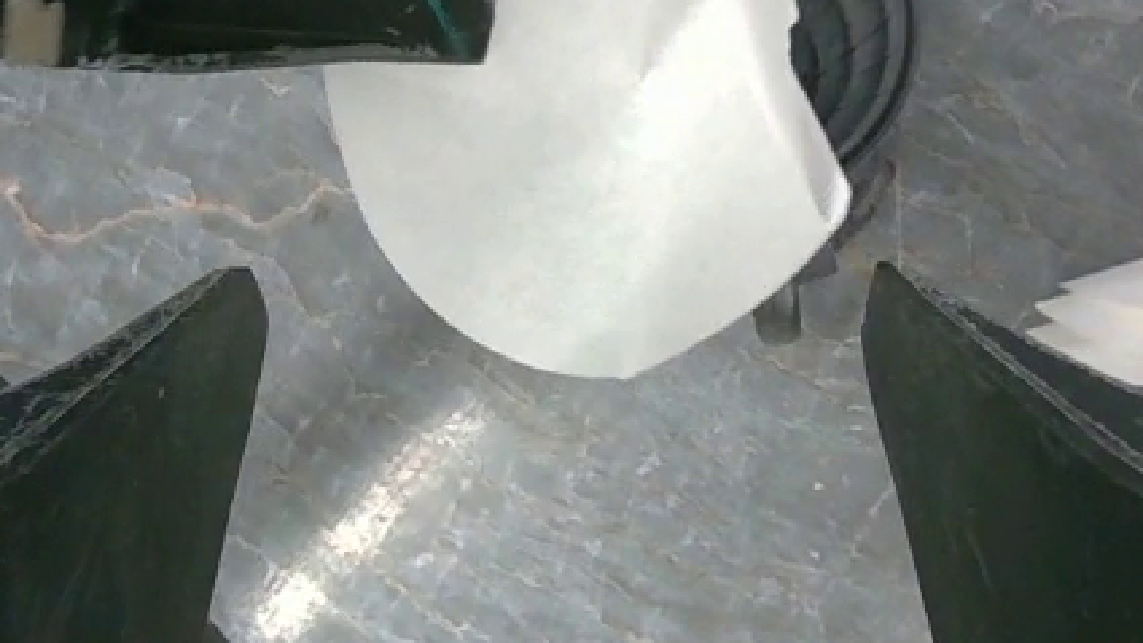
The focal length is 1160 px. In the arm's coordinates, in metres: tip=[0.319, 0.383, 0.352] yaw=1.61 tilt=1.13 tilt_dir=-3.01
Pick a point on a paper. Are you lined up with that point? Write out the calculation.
Paper: at (601, 189)
Spot straight below the gripper: (637, 337)
Offset right in the picture: about -0.005 m
Offset up in the picture: about 0.026 m
Picture right, in the arm's axes = (cos(yaw), sin(yaw)) = (cos(1.61), sin(1.61)) = (-0.039, 0.999)
Picture up, in the arm's axes = (-sin(yaw), cos(yaw)) = (-0.999, -0.039)
Move = offset right * picture right + offset up * picture up = -0.005 * (-0.039, 0.999) + 0.026 * (-0.999, -0.039) = (-0.026, -0.006) m
Goal = tip + move = (0.319, 0.383) + (-0.026, -0.006) = (0.293, 0.377) m
Distance to move = sqrt((-0.026)^2 + (-0.006)^2) = 0.027 m
Lined up (within 0.02 m)? 0.027 >= 0.02, so no
